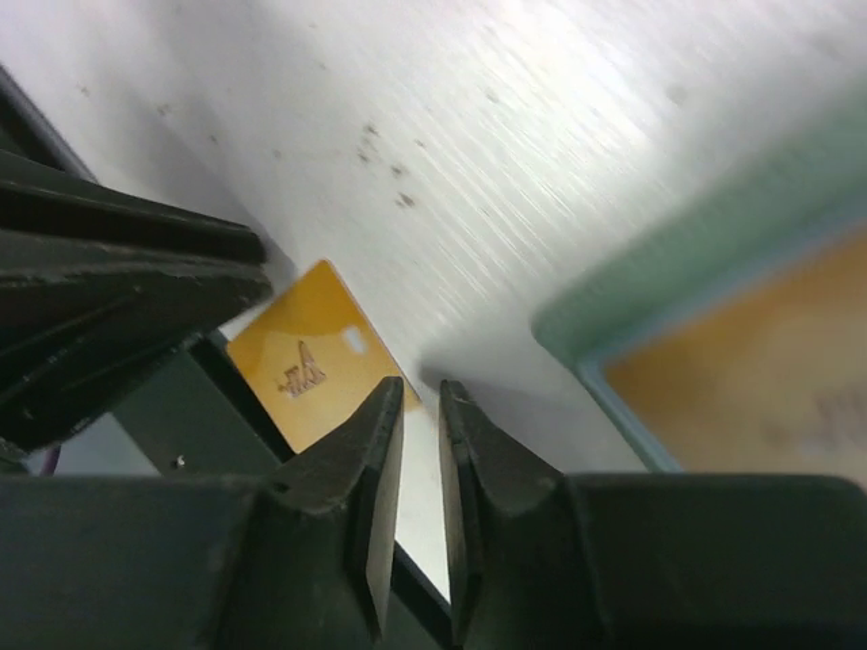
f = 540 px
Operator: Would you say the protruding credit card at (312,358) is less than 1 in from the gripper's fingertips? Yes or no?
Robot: No.
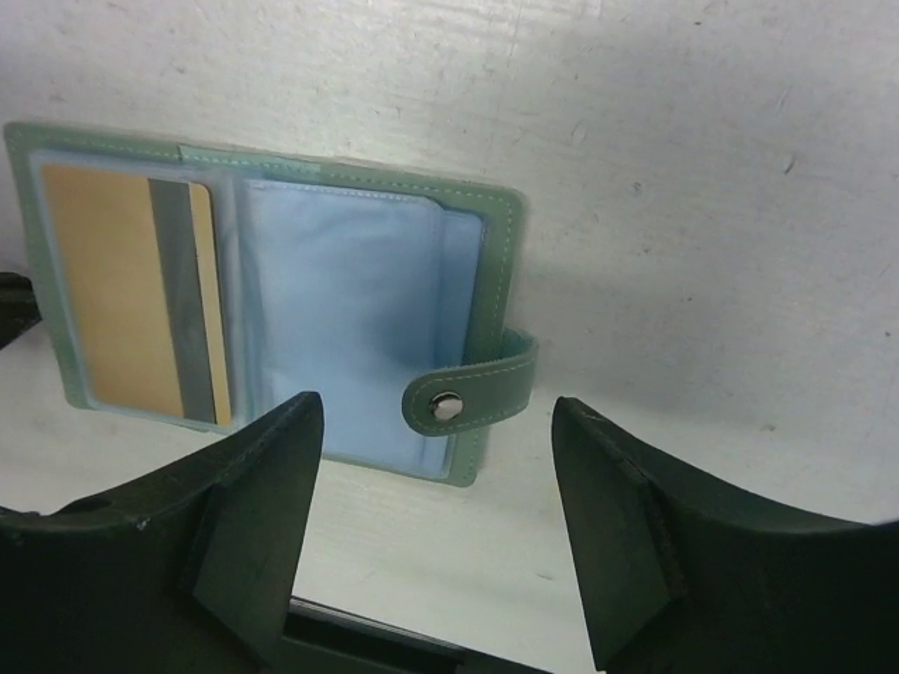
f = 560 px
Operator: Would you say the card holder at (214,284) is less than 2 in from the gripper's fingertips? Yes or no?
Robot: No.
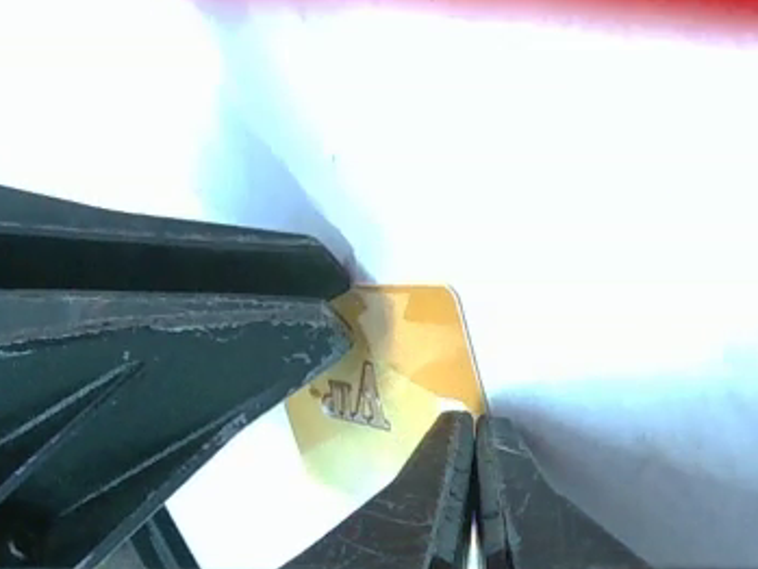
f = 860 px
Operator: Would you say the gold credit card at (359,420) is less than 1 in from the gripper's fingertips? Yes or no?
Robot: No.
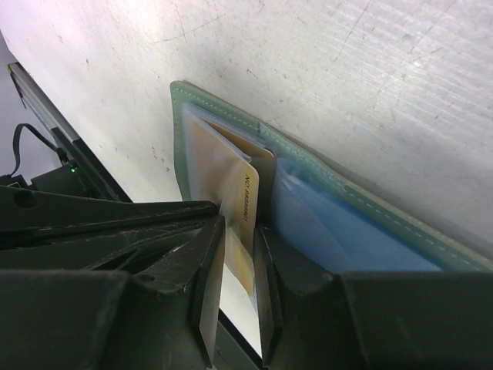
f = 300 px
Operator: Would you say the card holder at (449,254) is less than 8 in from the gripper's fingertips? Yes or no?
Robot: Yes.
